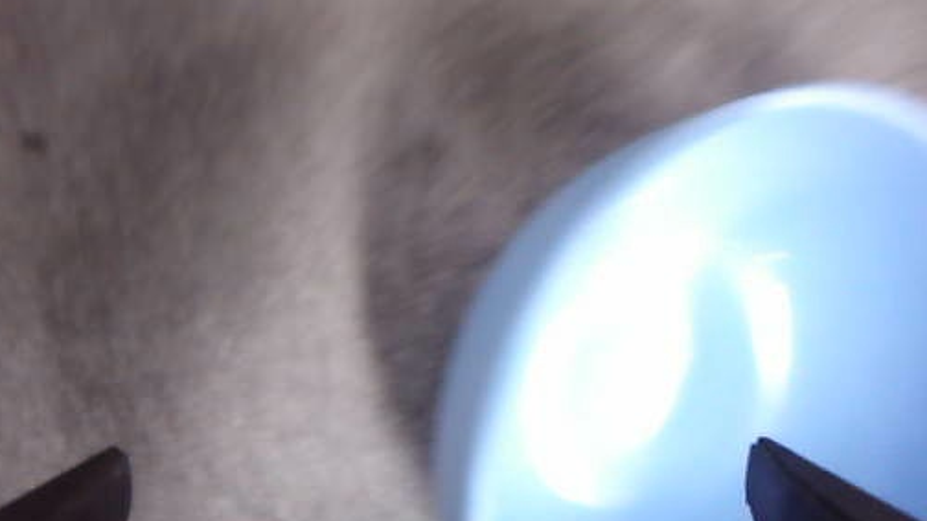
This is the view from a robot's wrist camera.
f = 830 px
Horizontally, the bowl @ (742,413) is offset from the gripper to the right.
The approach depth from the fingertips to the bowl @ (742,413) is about 0.07m.
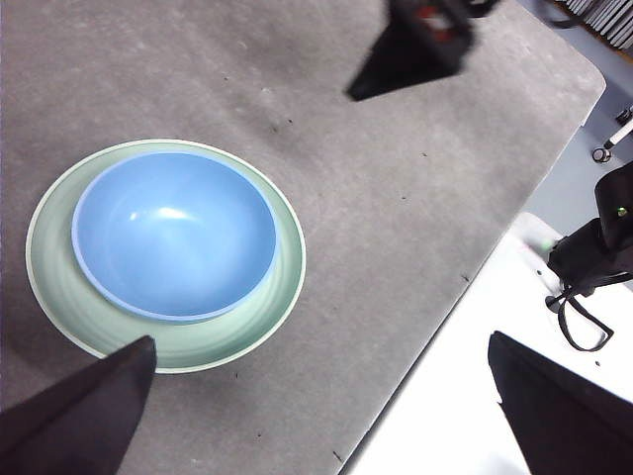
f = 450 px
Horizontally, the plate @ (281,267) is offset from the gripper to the left.
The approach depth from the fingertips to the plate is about 0.24m.
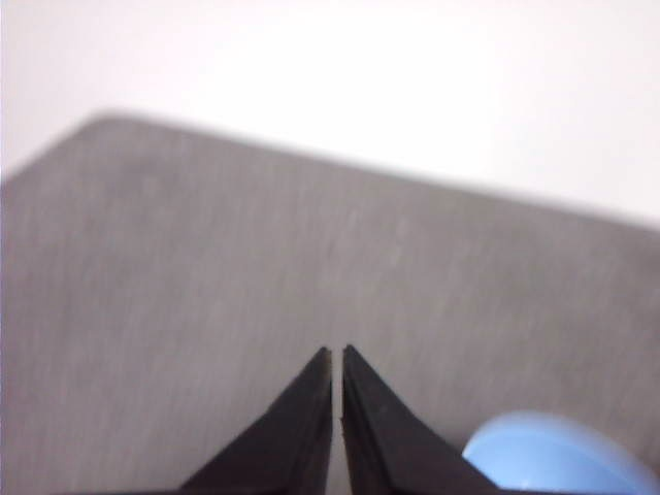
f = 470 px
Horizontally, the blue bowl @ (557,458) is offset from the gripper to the right.
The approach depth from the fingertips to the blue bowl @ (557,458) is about 0.13m.
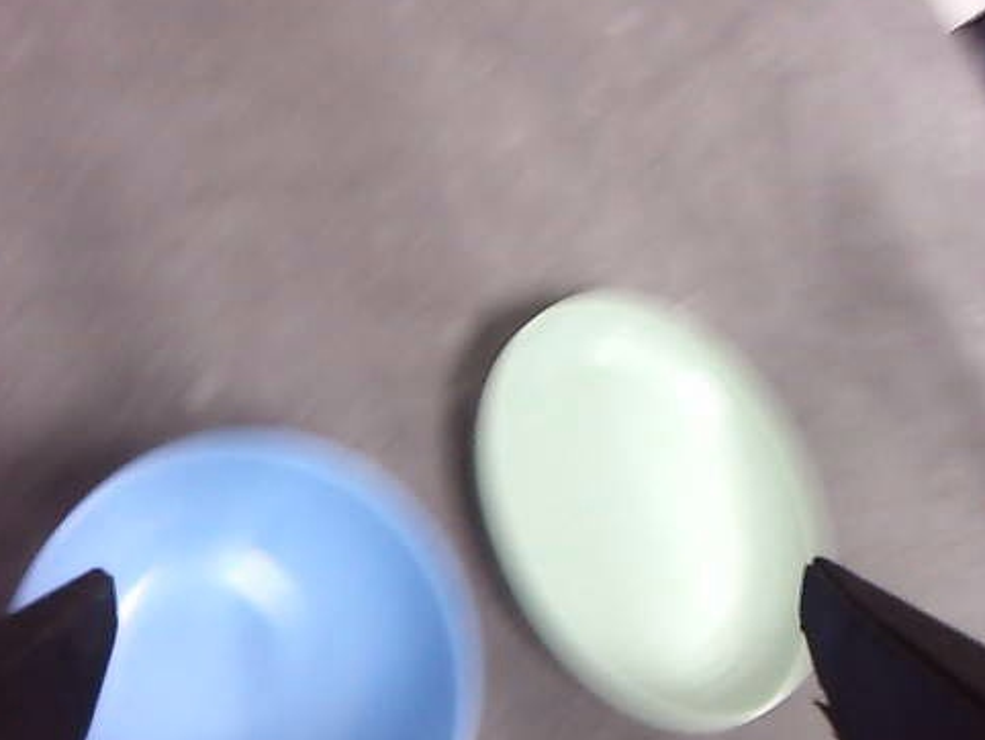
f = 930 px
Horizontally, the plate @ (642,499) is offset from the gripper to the right.
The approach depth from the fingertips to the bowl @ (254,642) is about 0.16m.
